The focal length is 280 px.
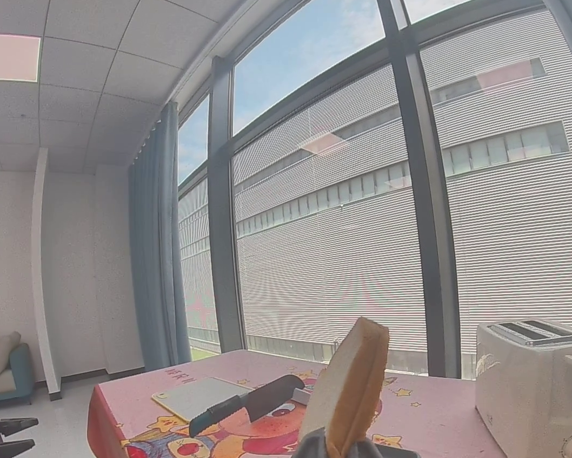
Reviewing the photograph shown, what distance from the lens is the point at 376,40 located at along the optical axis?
120.6cm

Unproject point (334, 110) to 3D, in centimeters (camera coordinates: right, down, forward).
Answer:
(22.8, -60.3, 138.5)

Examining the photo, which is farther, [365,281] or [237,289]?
[237,289]

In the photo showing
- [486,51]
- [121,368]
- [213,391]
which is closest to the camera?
[213,391]

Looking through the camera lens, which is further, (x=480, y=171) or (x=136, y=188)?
(x=136, y=188)

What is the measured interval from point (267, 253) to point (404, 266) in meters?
0.918

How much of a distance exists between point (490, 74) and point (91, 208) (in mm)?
4408

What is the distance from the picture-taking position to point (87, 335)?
3.197 m

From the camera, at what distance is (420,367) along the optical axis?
91.4 centimetres

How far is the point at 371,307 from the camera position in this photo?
44.56 inches

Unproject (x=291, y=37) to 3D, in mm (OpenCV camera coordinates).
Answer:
(-9, -1279, 1756)

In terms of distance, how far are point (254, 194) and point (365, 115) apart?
2.961ft

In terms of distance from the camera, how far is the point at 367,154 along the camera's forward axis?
1.211 m

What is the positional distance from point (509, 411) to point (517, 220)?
74.8cm

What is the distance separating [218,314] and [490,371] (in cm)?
179.2

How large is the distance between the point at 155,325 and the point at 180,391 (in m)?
2.131

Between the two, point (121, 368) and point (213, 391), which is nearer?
point (213, 391)

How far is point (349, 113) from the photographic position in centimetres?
130.9

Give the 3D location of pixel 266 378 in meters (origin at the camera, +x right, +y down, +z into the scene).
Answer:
(-0.066, 0.408, 0.713)

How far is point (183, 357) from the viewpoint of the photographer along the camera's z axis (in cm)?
225.2

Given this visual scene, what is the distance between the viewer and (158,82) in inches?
101.13

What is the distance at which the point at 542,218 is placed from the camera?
2.193 ft

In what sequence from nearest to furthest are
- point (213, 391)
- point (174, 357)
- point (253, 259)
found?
point (213, 391) → point (253, 259) → point (174, 357)
